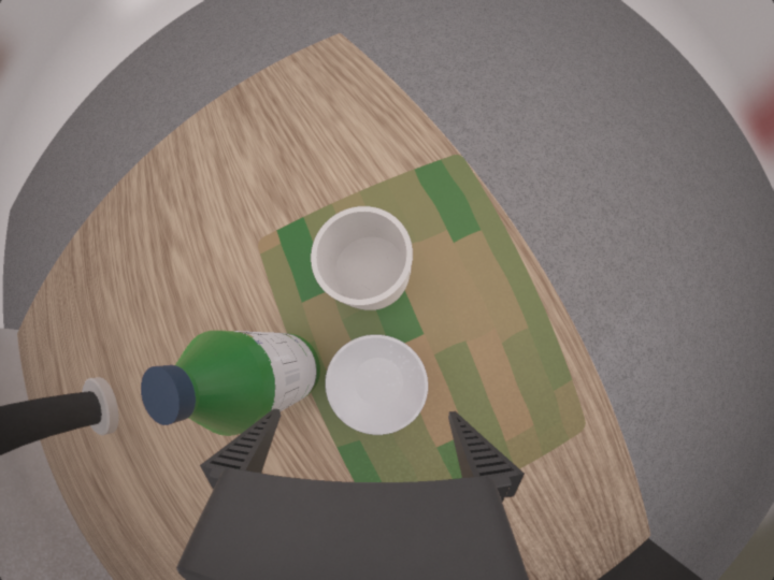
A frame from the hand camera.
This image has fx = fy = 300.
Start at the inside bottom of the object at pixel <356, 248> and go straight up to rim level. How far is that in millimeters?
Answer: 61mm
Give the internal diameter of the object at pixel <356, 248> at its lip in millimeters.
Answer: 72mm
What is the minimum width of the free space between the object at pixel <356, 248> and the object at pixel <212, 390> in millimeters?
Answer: 53mm
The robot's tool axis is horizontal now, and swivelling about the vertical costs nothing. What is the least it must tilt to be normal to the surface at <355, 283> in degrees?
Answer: 90°
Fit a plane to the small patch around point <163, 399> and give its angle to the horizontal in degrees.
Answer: 0°
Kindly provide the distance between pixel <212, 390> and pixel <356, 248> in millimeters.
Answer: 197mm
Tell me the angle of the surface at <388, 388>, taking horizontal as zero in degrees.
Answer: 0°
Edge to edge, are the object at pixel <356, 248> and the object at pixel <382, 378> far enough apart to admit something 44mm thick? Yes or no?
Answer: No
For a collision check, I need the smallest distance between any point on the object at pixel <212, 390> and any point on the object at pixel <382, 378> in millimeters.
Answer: 14mm
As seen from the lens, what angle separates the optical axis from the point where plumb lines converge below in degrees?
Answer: 9°
